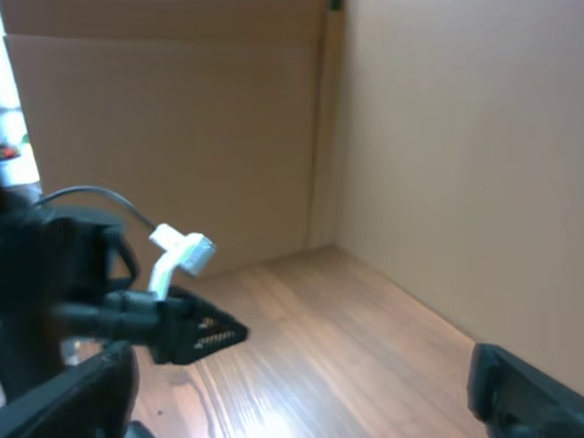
Query: Point 55,348 is how far from the camera? I need it in inches. Use a full sentence.
Result: Point 55,348 sits 12.7in from the camera.
Query: What is the depth separation between point 577,332 and point 411,164, the farther of the two? I need it in inches. Use a full sentence.
Result: From the camera, point 411,164 is more distant than point 577,332 by 10.9in.
Query: Camera distance of point 428,93? I need it in inches. Use a full sentence.
Result: Measured from the camera, point 428,93 is 35.8in away.
Query: Does the camera see point 231,164 from a shorter distance than point 353,213? Write 1 for yes and 0 for no.
Result: 1
Query: please estimate depth for point 327,37
I need it in inches. Use a full sentence.
Result: The depth of point 327,37 is 41.6in.
